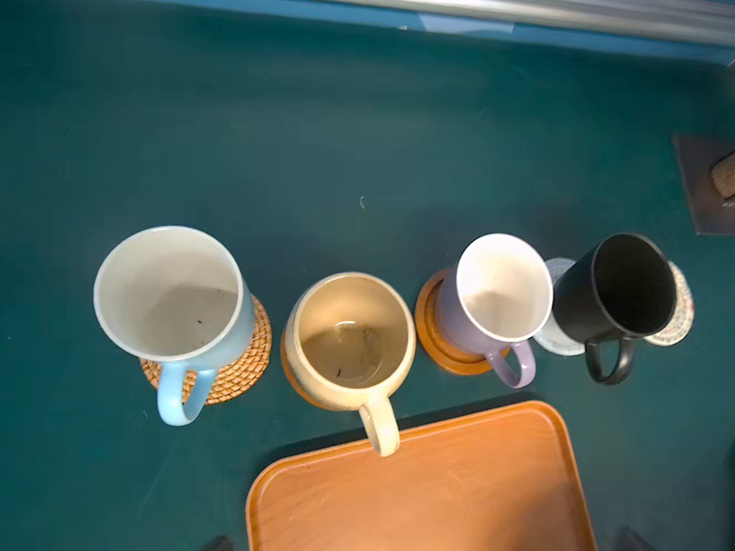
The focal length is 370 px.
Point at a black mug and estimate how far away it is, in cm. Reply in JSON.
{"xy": [611, 279], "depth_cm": 37.8}
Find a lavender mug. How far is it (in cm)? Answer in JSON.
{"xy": [514, 283], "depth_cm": 34.2}
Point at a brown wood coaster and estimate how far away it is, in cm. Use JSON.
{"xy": [239, 374], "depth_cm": 32.6}
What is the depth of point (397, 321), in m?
0.288
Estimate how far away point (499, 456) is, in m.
0.367
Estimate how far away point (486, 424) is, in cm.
37.0
